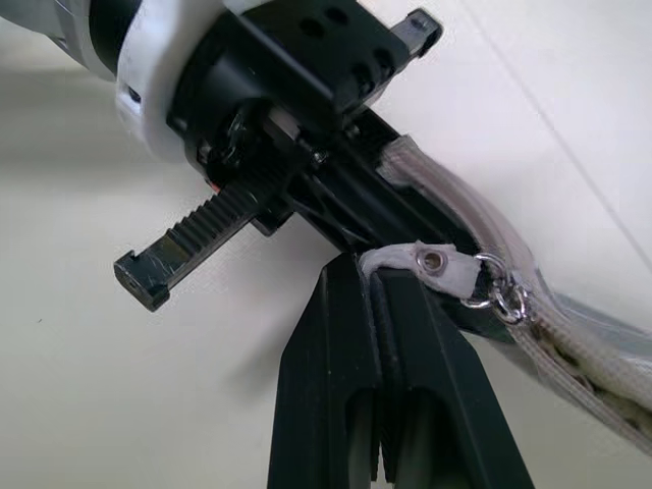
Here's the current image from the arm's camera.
| pixel x=84, y=43 camera distance | 4.1 inches |
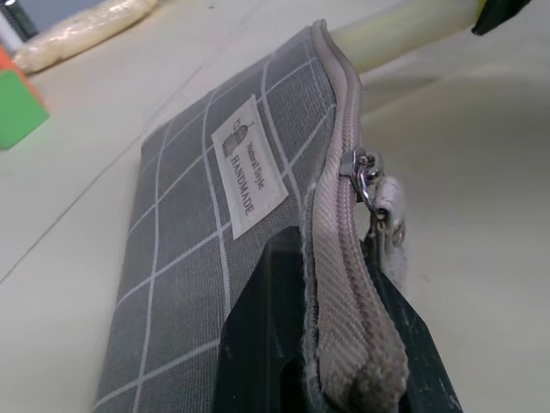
| pixel x=12, y=58 camera distance | 18.8 inches |
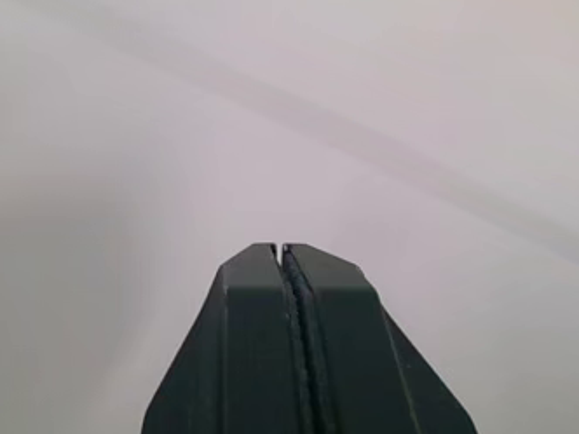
| pixel x=551, y=271 camera distance | 7.1 inches |
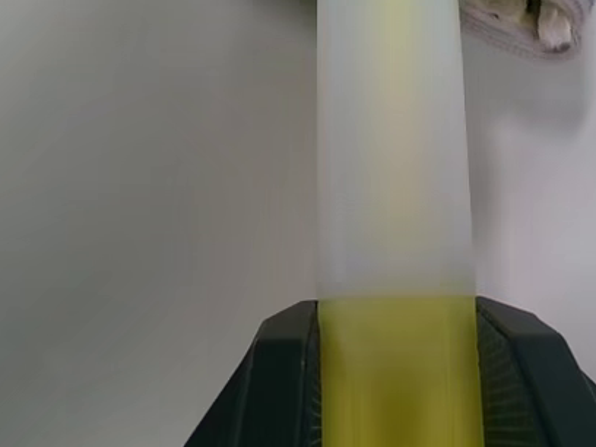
| pixel x=497, y=306 camera distance | 3.4 inches |
